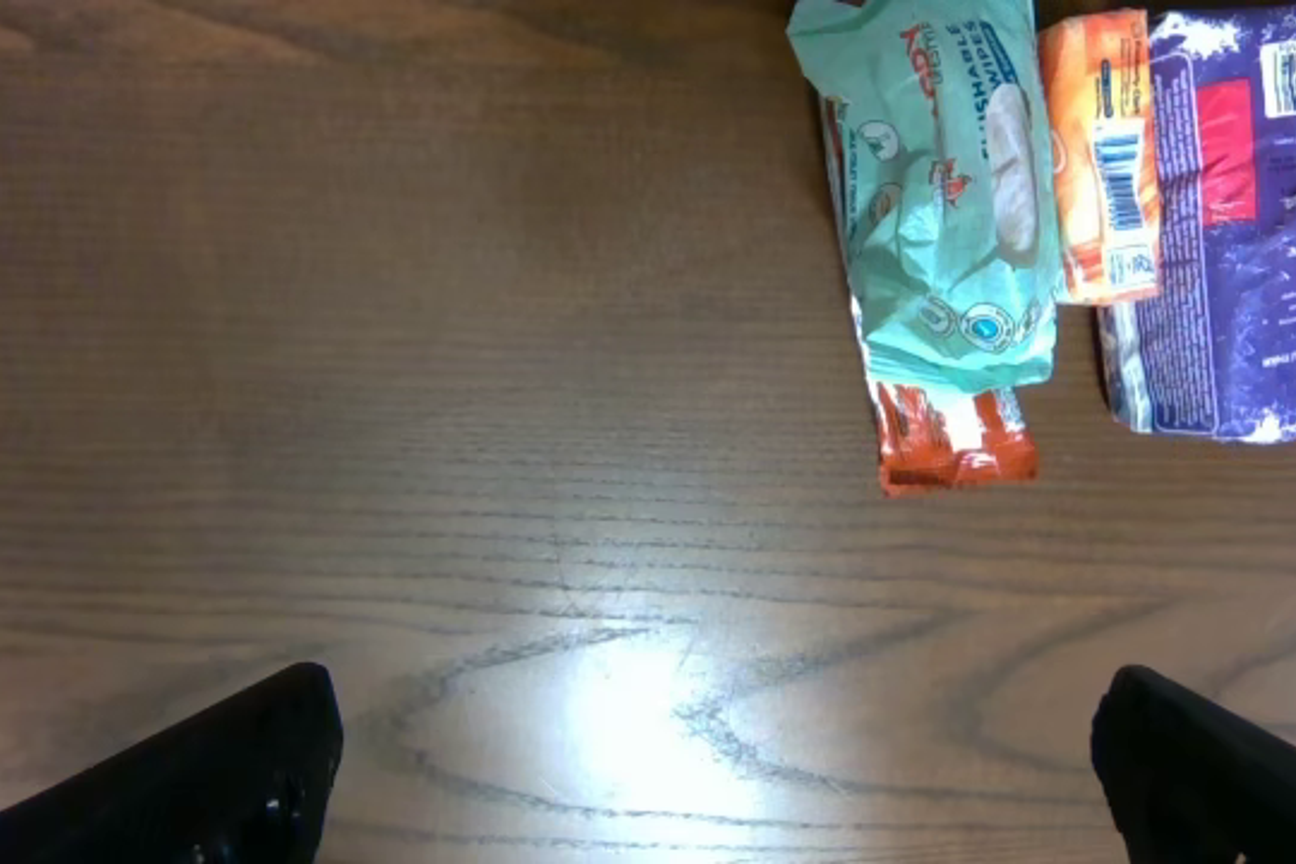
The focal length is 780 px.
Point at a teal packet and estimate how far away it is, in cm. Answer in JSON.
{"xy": [918, 63], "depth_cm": 17.9}
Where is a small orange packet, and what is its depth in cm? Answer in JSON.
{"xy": [1095, 46], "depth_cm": 19.4}
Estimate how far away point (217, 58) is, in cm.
21.9
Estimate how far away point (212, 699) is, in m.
0.26
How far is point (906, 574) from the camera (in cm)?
27.7
